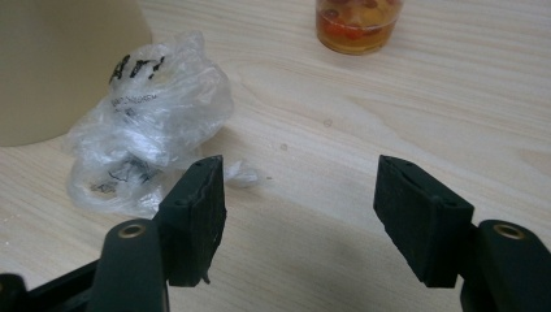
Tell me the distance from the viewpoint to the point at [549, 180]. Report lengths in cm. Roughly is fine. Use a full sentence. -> The point at [549, 180] appears at a camera distance of 13 centimeters.
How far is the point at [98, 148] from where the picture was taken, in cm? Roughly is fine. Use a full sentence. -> The camera sees the point at [98, 148] at a depth of 12 centimeters.
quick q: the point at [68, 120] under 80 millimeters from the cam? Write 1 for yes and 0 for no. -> 0
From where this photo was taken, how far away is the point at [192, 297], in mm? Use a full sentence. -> In this image, the depth of the point at [192, 297] is roughly 116 millimeters.
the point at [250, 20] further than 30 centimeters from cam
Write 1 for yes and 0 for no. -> 0
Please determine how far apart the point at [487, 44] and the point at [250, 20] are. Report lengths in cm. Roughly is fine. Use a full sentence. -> The direct distance between the point at [487, 44] and the point at [250, 20] works out to 16 centimeters.
